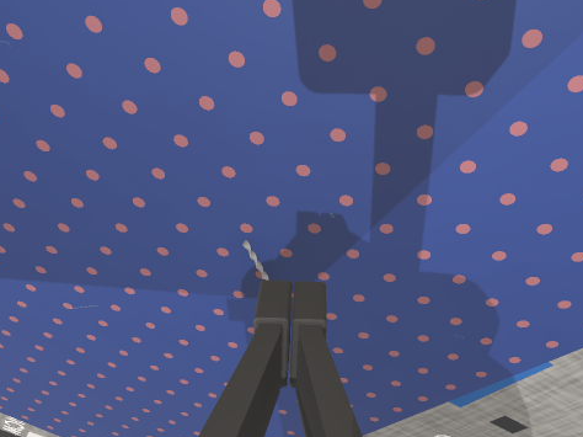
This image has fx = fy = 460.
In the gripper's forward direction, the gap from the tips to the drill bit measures 8.7 cm.
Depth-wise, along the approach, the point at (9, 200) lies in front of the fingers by 10.4 cm.
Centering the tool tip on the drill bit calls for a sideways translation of 2.4 cm left.
